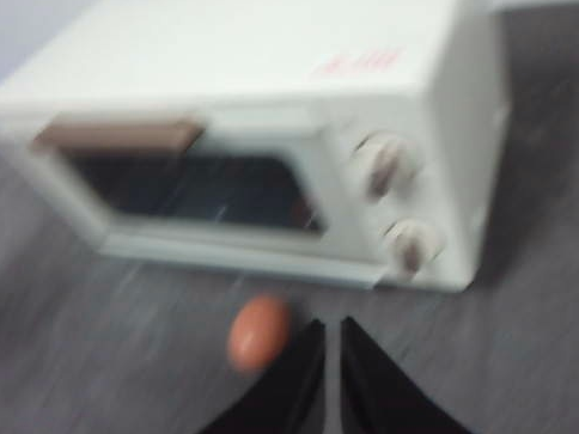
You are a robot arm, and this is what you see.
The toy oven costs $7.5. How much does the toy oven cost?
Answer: The toy oven costs $7.5.
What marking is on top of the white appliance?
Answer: There is a blurry red or pink marking on its top.
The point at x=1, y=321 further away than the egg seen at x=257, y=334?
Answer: Yes
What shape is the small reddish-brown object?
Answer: It is oval, like an egg.
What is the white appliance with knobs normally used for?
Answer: It is normally used for heating or baking food.
